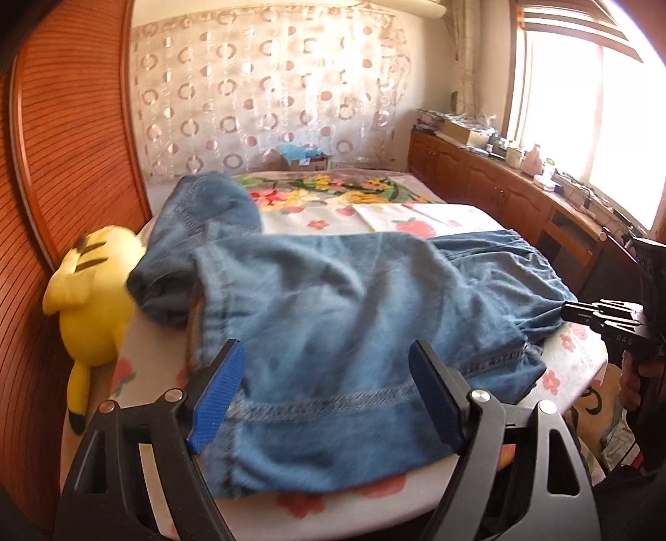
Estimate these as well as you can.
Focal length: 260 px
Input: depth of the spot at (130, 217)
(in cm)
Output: About 83.6 cm
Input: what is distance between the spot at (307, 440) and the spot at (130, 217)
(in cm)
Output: About 113.5 cm
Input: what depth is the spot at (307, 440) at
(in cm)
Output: About 14.4 cm
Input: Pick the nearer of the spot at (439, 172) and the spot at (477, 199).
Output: The spot at (477, 199)
